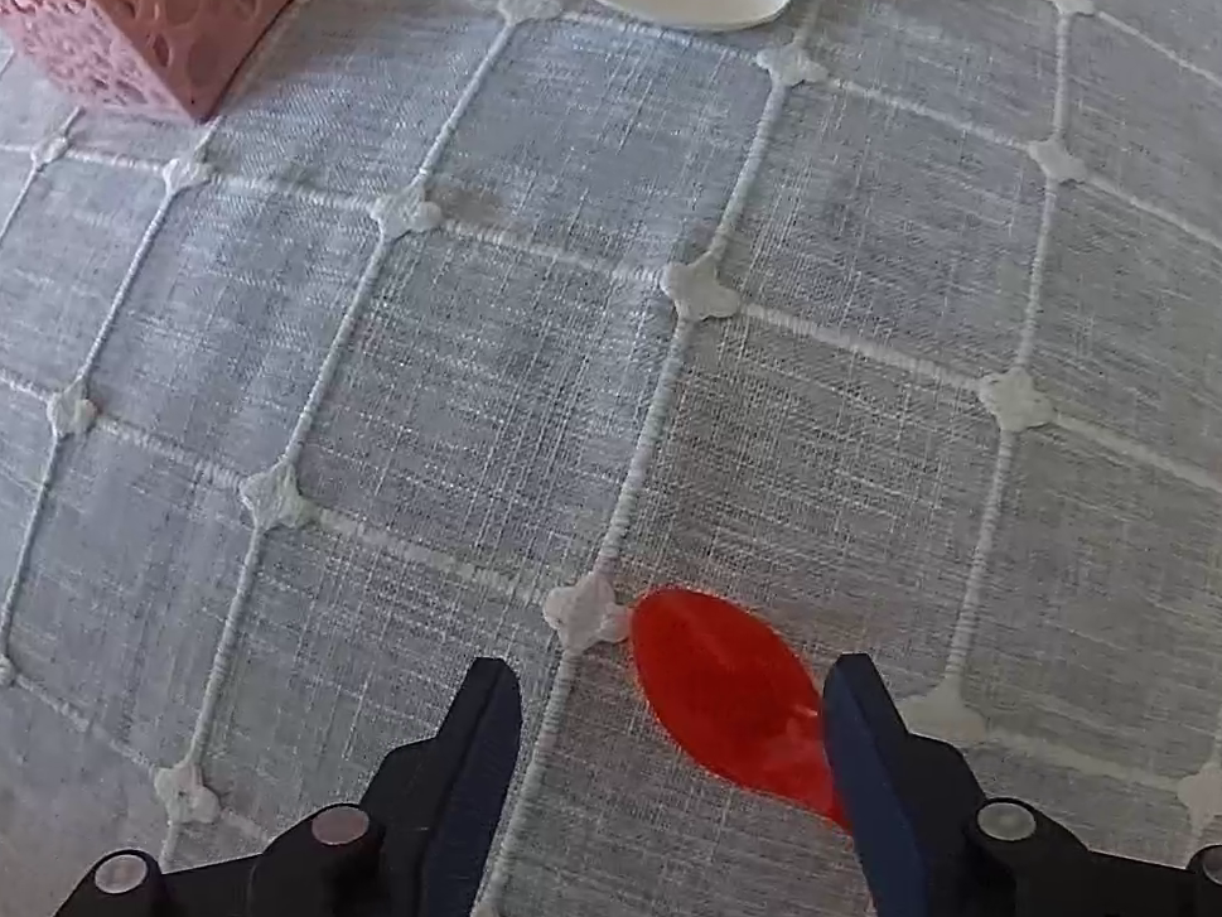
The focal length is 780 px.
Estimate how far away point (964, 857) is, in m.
0.070
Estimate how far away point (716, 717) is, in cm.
13.6
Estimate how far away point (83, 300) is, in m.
0.159
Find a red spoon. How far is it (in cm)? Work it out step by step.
Pixel: (730, 691)
Edges: (688, 756), (804, 666)
Apparent size = √((804 − 688)² + (756 − 666)²) = 147 px
Physical size ≈ 2.7 cm
Depth = focal length × physical size / apparent size = 780 × 2.7 / 147 = 14.3 cm
